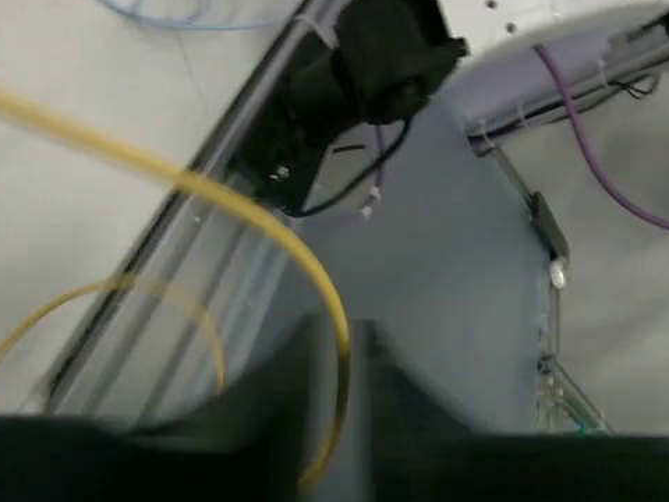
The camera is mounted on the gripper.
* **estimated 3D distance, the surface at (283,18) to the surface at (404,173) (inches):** 7.8
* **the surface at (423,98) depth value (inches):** 15.3
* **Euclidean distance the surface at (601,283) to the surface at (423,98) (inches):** 33.7
